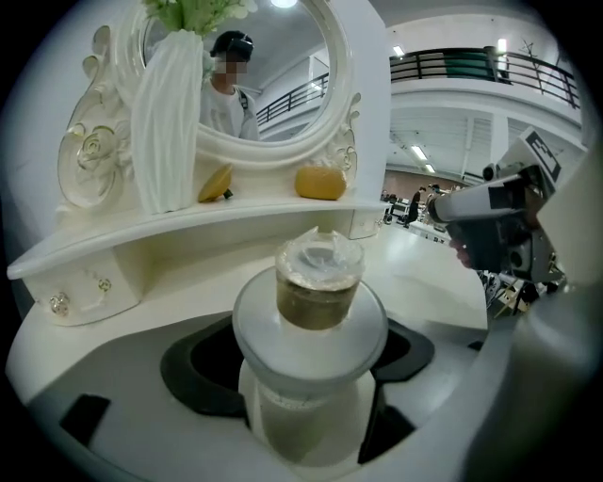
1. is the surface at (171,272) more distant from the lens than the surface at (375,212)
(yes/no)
No.
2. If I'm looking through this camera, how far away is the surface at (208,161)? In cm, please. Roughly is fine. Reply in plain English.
The depth is 17 cm.
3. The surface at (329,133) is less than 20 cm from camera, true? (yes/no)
No.
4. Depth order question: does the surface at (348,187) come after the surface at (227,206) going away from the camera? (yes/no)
Yes.
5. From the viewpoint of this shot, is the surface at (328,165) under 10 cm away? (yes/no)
No.
